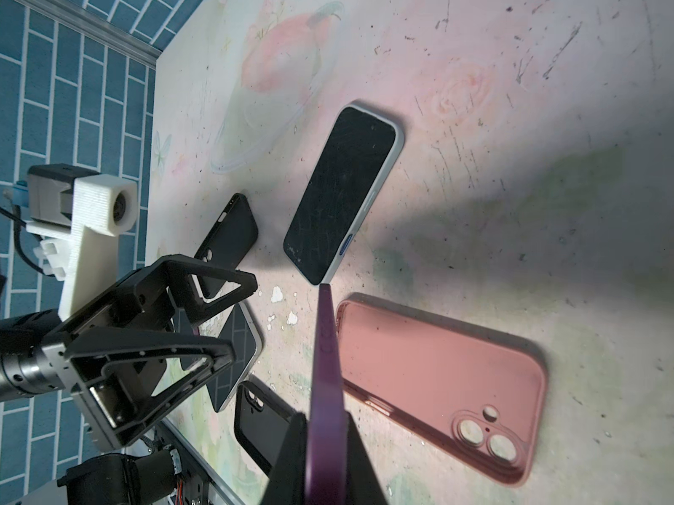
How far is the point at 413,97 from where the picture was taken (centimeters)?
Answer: Approximately 23.3 centimeters
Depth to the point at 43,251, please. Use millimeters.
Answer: Approximately 162 millimeters
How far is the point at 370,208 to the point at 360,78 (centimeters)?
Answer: Approximately 11.5 centimeters
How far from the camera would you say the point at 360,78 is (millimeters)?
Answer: Approximately 268 millimeters
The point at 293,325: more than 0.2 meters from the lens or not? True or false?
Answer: True
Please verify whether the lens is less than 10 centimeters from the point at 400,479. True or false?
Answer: False
